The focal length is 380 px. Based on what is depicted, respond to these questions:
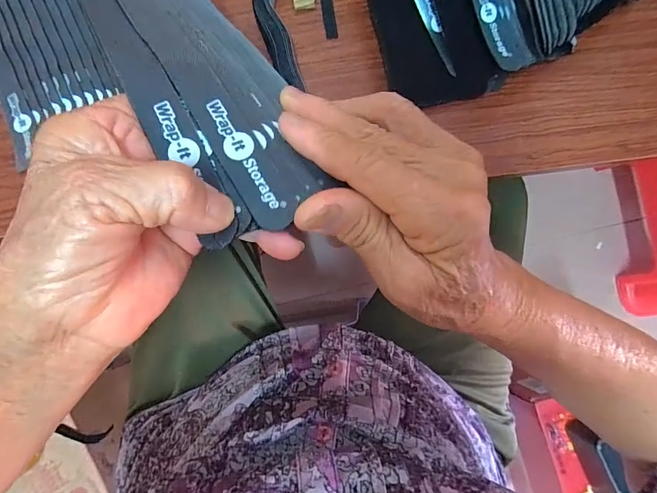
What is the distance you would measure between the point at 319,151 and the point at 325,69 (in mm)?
174

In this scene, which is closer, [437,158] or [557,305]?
[437,158]

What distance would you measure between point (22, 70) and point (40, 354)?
0.235m

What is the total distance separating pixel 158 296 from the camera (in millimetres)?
153

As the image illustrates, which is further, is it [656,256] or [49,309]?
[656,256]

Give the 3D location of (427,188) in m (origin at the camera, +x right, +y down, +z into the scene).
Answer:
(0.037, -0.022, 0.142)

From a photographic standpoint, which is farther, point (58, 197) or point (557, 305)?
point (557, 305)

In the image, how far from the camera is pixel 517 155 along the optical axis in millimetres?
297

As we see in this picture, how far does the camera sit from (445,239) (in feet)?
0.468

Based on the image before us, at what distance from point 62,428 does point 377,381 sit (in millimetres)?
502

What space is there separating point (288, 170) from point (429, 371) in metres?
0.282

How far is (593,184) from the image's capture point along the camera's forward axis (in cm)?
85.8

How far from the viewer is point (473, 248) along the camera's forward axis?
0.148 m

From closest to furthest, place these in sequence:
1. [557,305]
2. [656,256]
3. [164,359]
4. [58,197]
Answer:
1. [58,197]
2. [557,305]
3. [164,359]
4. [656,256]

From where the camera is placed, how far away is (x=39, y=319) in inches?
4.70

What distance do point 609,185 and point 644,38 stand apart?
685 mm

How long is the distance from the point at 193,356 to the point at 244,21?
29.6cm

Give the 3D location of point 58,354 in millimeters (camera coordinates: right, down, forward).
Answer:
(-99, 40, 133)

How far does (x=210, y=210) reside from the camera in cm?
14.3

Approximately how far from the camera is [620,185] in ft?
2.897

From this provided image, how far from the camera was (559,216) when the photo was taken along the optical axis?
872mm

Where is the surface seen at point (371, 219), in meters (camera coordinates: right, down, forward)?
(0.017, -0.011, 0.156)

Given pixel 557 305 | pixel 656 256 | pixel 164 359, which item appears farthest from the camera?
pixel 656 256
